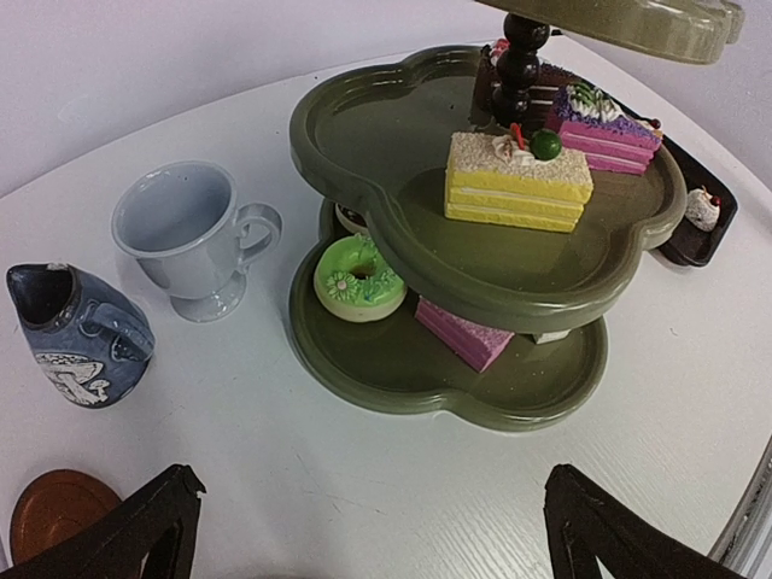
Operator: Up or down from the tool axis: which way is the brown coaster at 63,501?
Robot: Down
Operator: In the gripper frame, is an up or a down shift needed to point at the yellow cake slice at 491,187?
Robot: Up
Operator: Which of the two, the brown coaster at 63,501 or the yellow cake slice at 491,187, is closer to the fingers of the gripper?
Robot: The yellow cake slice
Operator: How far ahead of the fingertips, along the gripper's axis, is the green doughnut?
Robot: About 7.6 inches
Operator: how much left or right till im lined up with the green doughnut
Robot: Left by 0.4 inches
